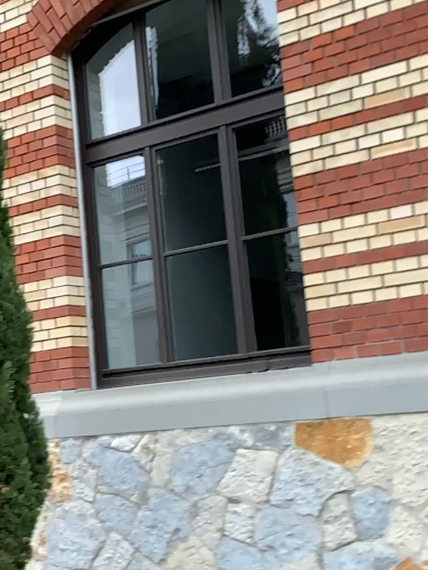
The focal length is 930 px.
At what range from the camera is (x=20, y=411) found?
470cm

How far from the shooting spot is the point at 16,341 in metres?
4.65

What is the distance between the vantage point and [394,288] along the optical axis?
16.6 ft

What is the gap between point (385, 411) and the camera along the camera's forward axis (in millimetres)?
4744

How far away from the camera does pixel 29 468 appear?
4.75m
